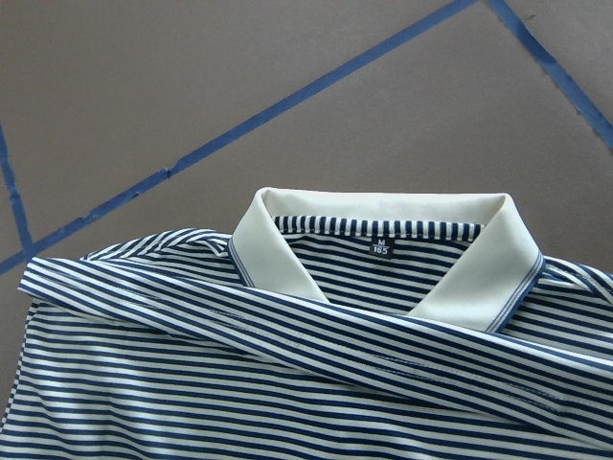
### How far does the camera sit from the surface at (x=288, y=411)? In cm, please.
26.9 centimeters.

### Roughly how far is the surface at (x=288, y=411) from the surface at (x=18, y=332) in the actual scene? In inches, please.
8.6 inches.

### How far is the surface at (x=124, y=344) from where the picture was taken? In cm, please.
30.0 centimeters.

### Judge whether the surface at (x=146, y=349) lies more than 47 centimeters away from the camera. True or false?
False.

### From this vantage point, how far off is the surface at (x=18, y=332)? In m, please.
0.331 meters.

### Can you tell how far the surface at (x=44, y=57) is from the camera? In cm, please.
40.3 centimeters.

